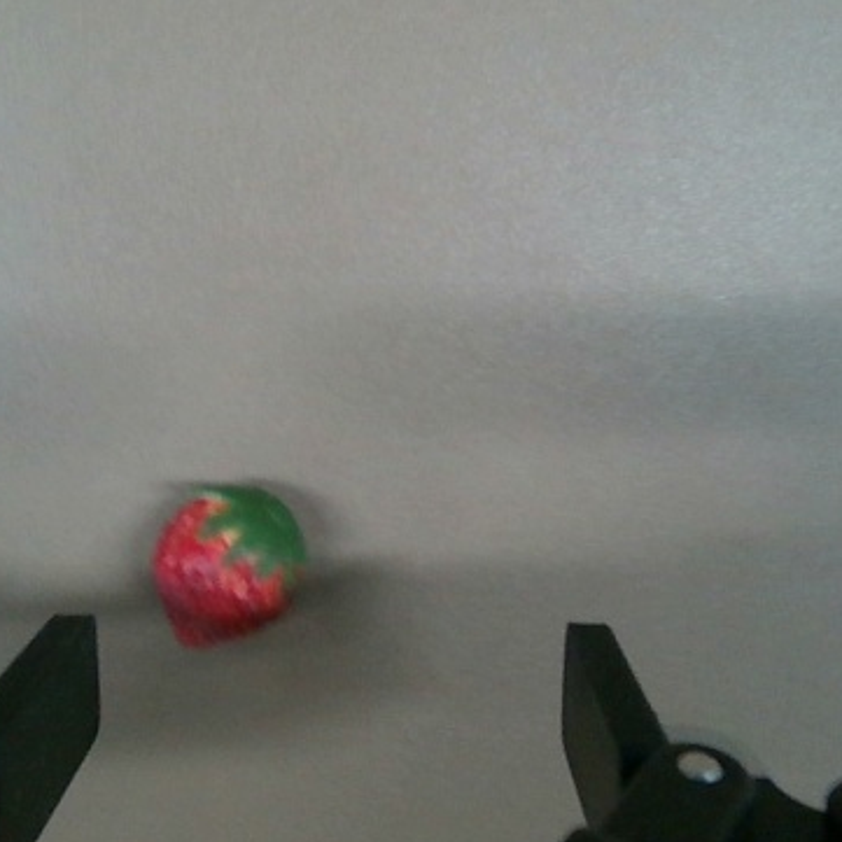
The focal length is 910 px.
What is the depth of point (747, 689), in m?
0.223
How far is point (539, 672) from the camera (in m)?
0.217
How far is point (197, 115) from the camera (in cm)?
20.2
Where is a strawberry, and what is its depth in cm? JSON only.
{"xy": [232, 553], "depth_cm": 19.3}
